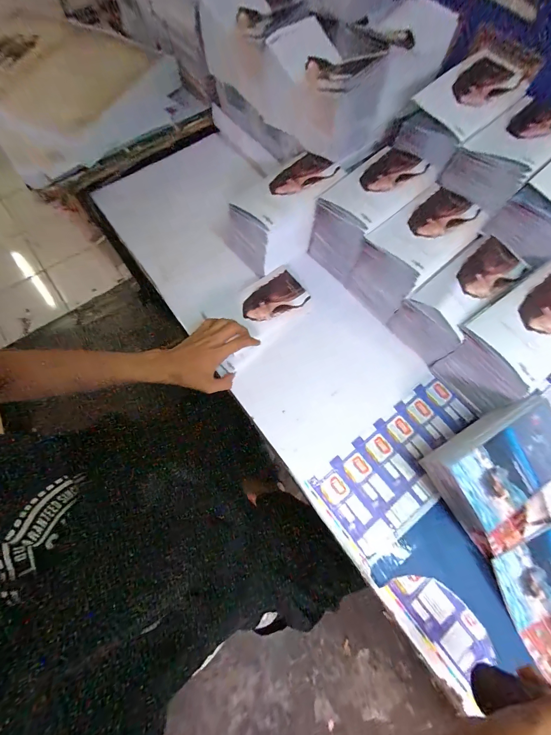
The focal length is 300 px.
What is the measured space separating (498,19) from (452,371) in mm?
553

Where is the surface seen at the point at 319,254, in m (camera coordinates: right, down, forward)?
(0.085, -0.219, 0.576)

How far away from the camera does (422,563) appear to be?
426mm

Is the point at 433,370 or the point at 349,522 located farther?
the point at 433,370

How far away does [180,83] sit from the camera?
0.662m

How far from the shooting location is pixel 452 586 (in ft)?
1.382

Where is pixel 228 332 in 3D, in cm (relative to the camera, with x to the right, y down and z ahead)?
(-7.3, -5.5, 46.5)

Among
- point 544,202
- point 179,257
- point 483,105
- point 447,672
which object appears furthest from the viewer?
point 179,257

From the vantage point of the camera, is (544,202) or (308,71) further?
(308,71)

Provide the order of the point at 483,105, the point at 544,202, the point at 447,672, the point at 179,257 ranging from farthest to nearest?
the point at 179,257
the point at 483,105
the point at 544,202
the point at 447,672

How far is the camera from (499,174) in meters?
0.419

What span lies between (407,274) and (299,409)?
0.266 meters

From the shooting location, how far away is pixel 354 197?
474 millimetres

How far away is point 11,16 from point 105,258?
893mm

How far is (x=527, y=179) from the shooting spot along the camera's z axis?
404 millimetres

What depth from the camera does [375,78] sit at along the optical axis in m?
0.450

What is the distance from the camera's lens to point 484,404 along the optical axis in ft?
1.555

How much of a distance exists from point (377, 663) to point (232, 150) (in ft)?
5.379

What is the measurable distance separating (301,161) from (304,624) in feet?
2.709

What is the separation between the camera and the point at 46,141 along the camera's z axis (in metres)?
0.668

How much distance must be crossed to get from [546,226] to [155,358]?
0.604 metres

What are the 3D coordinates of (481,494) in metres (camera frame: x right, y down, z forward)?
(0.266, 0.164, 0.384)

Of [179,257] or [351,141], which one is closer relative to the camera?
[351,141]
